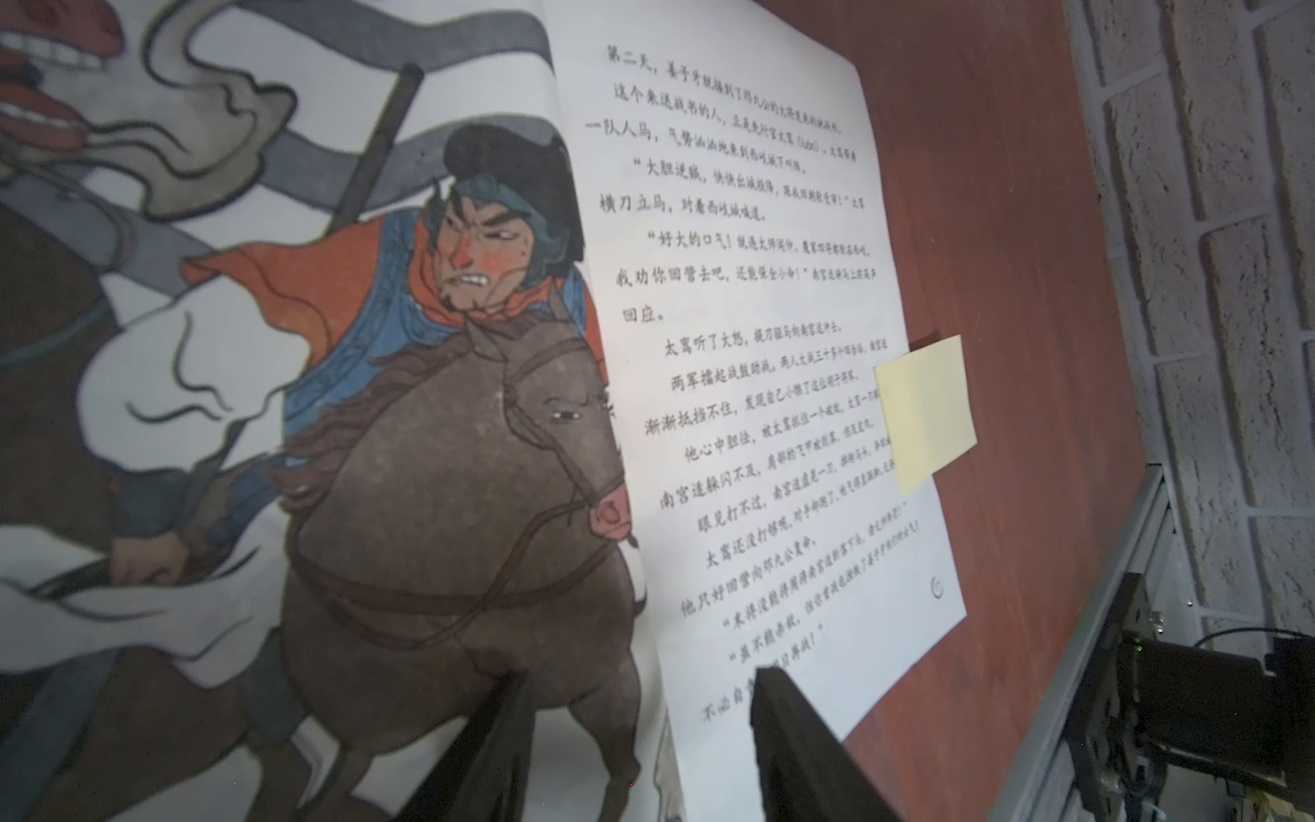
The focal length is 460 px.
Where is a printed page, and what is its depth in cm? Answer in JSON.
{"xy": [714, 115], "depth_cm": 13.9}
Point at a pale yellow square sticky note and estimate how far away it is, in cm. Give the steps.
Position in the image: (920, 381)
Edges: (917, 351), (941, 467)
Size in the image = √((941 - 917)² + (467 - 351)²) = 118 px
True size ≈ 5.1 cm
Depth = focal length · true size / size in the image = 460 · 5.1 / 118 = 19.9 cm
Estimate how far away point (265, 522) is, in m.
0.076
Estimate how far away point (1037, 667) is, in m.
0.261
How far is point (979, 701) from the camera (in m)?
0.215
